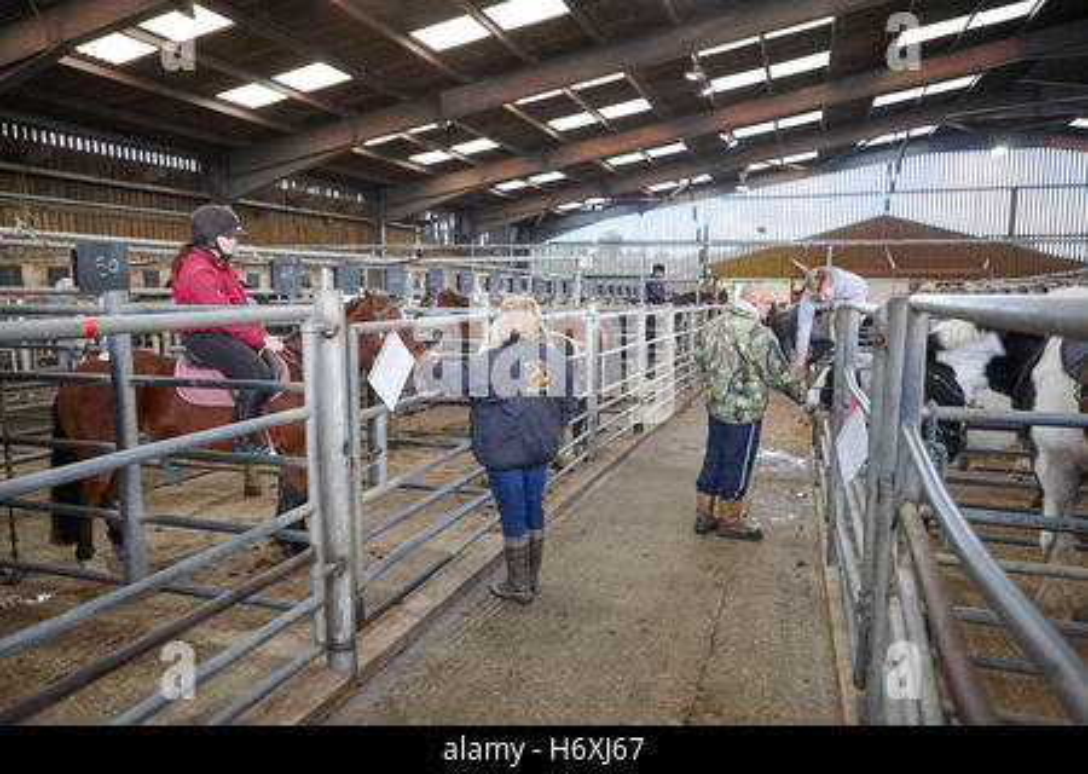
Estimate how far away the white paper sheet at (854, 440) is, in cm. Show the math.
Endpoints: (851, 406), (851, 482)
Actual size: about 26.6 cm
Apparent size = 482 - 406 = 76 px
Focal length: about 700 px
Distance = focal length * actual size / apparent size = 700 * 26.6 / 76 = 245.0 cm
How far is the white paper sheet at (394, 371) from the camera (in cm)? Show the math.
Endpoints: (396, 332), (390, 410)
Actual size: about 34.5 cm
Apparent size = sqrt((396 - 390)^2 + (410 - 332)^2) = 78 px
Distance = focal length * actual size / apparent size = 700 * 34.5 / 78 = 309.6 cm
